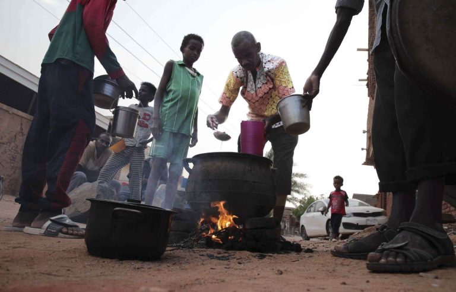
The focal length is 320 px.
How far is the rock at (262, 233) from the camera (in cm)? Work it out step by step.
Opposite edges: (244, 234), (280, 233)
True size ≈ 33.7 cm
Size in pixels = sqrt((280 - 244)^2 + (234 - 233)^2) = 36 px
Depth = focal length * true size / size in pixels = 320 * 33.7 / 36 = 299.6 cm
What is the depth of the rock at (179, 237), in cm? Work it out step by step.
Opposite edges: (169, 234), (189, 235)
True size ≈ 20.7 cm
Size in pixels = sqrt((189 - 169)^2 + (235 - 234)^2) = 20 px
Depth = focal length * true size / size in pixels = 320 * 20.7 / 20 = 331.2 cm
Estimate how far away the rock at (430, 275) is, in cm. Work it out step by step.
Opposite edges: (418, 274), (439, 277)
True size ≈ 9.7 cm
Size in pixels = sqrt((439 - 418)^2 + (277 - 274)^2) = 21 px
Depth = focal length * true size / size in pixels = 320 * 9.7 / 21 = 147.8 cm
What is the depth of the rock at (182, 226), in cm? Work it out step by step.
Opposite edges: (170, 225), (196, 226)
True size ≈ 26.7 cm
Size in pixels = sqrt((196 - 170)^2 + (226 - 225)^2) = 26 px
Depth = focal length * true size / size in pixels = 320 * 26.7 / 26 = 328.6 cm
